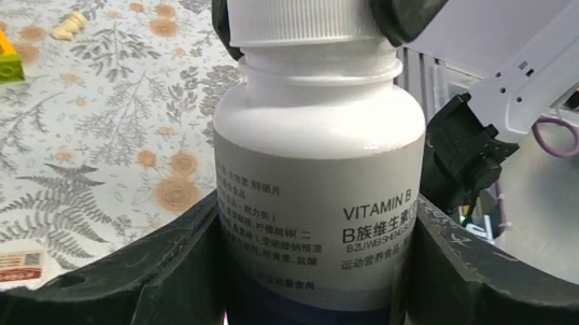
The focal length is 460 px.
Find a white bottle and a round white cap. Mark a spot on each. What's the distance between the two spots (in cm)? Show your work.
White bottle: at (319, 124), depth ≈ 9.2 cm
Round white cap: at (306, 11), depth ≈ 8.6 cm
Difference in the image plane ≈ 2.1 cm
Depth difference = 9.2 − 8.6 = 0.6 cm
Straight-line distance = √(difference in the image plane² + depth difference²) = √(2.1² + 0.6²) = 2.2 cm
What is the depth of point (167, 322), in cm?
8.1
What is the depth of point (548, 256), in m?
0.587
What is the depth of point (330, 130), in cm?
9.2
